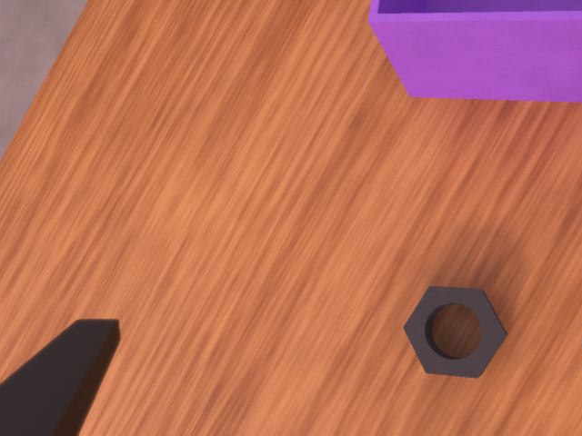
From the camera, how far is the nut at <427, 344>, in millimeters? approximately 233 mm
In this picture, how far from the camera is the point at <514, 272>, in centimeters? approximately 24.2 cm
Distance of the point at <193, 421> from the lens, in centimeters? approximately 28.1 cm
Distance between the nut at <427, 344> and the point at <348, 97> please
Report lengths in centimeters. approximately 11.3 cm
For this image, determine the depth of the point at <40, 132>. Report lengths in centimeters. approximately 33.9 cm
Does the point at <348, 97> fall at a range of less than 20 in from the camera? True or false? true
